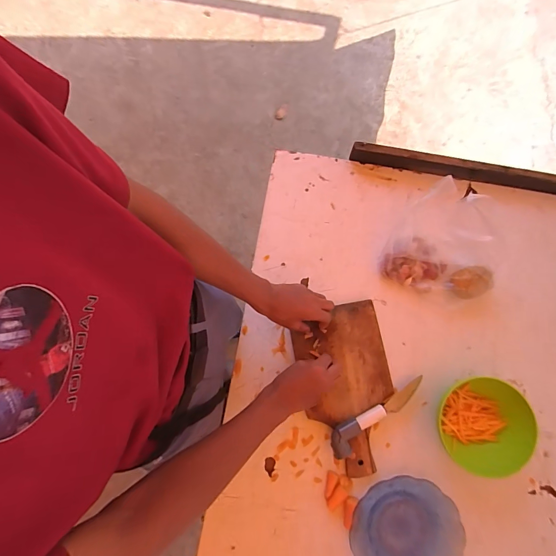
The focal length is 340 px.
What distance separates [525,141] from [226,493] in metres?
1.70

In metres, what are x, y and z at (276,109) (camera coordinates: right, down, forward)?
(-0.008, -0.737, 1.502)

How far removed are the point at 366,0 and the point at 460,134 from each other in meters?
0.79

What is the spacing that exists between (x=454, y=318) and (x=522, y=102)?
139.1 cm

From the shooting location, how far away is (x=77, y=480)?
27.0 centimetres

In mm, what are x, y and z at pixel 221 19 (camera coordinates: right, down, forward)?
(-260, -1186, 1579)

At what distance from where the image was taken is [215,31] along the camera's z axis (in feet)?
5.21

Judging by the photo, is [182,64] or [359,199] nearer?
[359,199]

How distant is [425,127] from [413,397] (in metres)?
1.30

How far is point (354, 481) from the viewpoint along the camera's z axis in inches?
23.50

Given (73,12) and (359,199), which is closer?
(359,199)

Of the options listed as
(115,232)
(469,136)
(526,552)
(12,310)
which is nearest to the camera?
(12,310)

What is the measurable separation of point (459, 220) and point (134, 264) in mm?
530

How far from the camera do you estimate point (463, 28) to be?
155.4cm

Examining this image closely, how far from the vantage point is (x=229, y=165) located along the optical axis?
1.49m

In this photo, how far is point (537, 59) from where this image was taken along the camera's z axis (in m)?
1.53

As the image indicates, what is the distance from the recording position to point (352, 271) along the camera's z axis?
66.6cm

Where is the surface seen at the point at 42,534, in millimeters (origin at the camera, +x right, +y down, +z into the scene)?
(-158, 172, 231)

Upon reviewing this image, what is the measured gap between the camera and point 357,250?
2.199ft

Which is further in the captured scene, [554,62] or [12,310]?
[554,62]

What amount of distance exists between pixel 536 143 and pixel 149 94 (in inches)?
66.50

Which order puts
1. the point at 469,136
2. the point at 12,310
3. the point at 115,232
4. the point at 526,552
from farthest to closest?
the point at 469,136 → the point at 526,552 → the point at 115,232 → the point at 12,310

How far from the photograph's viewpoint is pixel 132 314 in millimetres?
318
